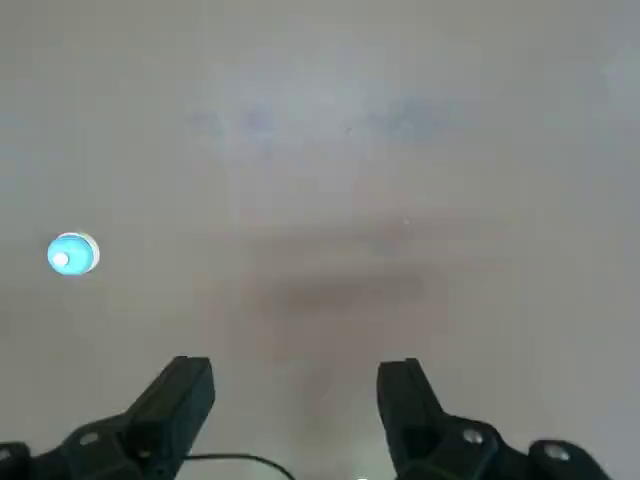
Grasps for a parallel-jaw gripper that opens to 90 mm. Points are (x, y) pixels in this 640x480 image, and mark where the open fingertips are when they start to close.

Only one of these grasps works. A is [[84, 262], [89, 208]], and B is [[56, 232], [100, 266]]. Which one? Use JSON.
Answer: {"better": "B", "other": "finger_hits_object"}

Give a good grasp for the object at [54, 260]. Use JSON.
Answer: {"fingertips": [[62, 227], [88, 277]]}

